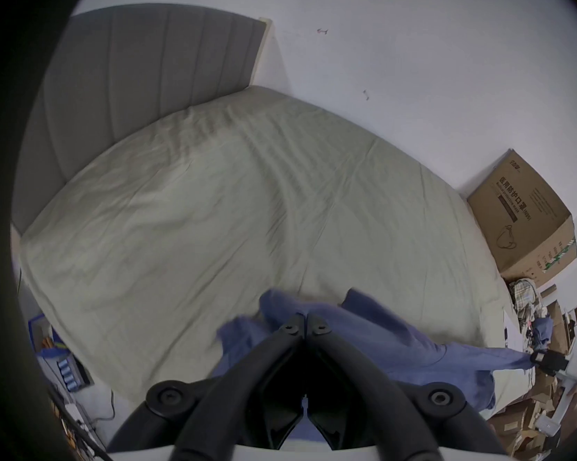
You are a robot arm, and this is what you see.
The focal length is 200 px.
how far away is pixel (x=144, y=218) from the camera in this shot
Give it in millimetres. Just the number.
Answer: 257
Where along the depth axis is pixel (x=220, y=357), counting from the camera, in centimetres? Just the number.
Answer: 18.5
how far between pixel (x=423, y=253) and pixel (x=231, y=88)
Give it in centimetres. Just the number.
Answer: 94.5
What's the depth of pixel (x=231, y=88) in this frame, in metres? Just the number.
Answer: 0.699
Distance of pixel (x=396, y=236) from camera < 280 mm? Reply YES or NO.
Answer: NO
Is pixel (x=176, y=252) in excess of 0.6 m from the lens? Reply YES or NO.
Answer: NO
